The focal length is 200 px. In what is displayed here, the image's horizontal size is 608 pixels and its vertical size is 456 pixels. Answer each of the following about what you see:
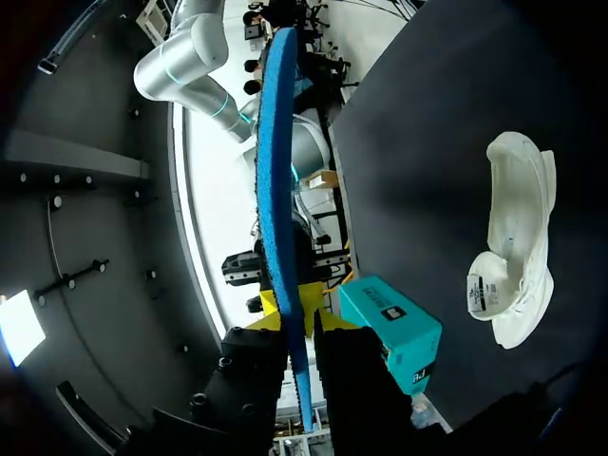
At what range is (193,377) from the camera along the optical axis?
2.61 meters

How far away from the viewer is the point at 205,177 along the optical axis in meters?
2.93

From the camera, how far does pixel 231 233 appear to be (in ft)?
10.22

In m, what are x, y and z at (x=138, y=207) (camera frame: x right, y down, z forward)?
(-2.625, -0.404, 2.401)

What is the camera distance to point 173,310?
2.76 metres

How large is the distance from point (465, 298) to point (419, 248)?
18.2cm

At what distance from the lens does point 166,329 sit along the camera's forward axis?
98.44 inches

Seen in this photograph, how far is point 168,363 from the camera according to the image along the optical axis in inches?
85.87

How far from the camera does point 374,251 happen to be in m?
0.72

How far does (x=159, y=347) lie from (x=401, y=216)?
3.49 meters

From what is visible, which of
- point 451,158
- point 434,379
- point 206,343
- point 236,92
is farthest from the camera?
point 206,343

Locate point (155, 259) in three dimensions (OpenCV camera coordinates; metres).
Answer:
(-2.403, 0.441, 2.623)

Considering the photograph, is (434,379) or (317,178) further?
(317,178)

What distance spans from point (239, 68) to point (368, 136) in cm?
362.6

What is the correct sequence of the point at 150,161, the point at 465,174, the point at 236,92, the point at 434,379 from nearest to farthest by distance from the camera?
the point at 465,174, the point at 434,379, the point at 150,161, the point at 236,92

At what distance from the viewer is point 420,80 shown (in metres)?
0.27

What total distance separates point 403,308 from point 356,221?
1.476 ft

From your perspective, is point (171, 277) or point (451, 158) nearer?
point (451, 158)

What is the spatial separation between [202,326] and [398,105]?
3.73 metres

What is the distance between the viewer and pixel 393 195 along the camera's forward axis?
1.693ft

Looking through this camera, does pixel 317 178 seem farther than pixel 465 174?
Yes

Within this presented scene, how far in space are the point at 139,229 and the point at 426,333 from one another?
3.50 m

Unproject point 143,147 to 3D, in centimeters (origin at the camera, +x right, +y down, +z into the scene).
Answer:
(-262.3, -140.9, 232.6)
